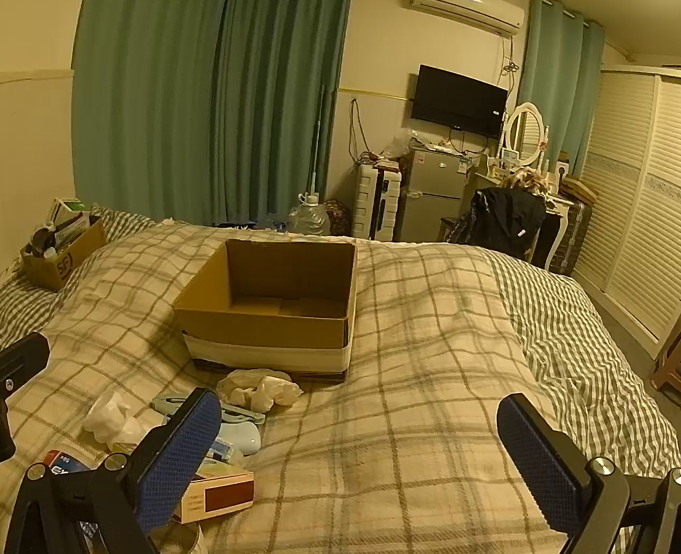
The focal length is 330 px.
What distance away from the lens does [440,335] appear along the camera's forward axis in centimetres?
44.2

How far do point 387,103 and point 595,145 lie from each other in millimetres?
1868

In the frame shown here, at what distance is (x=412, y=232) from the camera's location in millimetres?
2241

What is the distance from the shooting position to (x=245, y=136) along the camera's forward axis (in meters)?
2.30

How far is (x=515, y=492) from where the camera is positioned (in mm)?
177

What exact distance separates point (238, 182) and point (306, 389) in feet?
7.77

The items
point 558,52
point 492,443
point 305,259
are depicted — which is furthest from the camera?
point 558,52

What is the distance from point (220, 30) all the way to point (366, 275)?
2.42 meters

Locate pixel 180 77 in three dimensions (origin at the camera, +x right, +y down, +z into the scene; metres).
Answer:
(-0.934, -1.150, 1.501)

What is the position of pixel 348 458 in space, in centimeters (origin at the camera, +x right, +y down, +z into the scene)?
(0.5, 14.3, 23.5)

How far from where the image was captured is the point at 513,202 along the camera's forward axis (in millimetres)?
1417

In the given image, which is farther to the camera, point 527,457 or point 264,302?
point 264,302

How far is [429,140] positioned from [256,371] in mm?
2185

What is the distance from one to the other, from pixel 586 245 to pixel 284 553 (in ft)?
9.90

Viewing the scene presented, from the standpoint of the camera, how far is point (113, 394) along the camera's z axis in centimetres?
22.9

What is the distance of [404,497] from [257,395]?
0.713ft

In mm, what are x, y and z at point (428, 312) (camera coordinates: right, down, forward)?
(131, 52, 483)

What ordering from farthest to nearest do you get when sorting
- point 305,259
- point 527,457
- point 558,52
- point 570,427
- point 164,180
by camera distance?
point 558,52 > point 164,180 > point 305,259 > point 570,427 > point 527,457

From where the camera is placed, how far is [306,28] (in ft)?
6.45

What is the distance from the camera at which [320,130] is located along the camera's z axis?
7.658 feet

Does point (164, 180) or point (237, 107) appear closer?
point (164, 180)

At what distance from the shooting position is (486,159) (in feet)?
7.30
